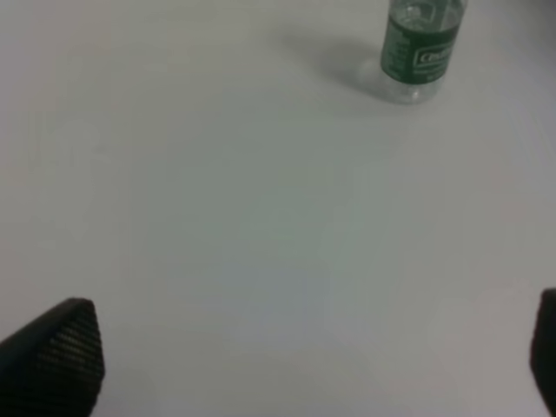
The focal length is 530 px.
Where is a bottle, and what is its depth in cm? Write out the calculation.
Location: (423, 26)
Opposite edges: (384, 43), (451, 54)
Apparent size = √((451 − 384)² + (54 − 43)²) = 68 px
Real size ≈ 5.5 cm
Distance = focal length × real size / apparent size = 530 × 5.5 / 68 = 42.9 cm
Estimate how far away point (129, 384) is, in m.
0.316
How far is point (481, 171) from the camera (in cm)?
42.8
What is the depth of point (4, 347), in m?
0.099
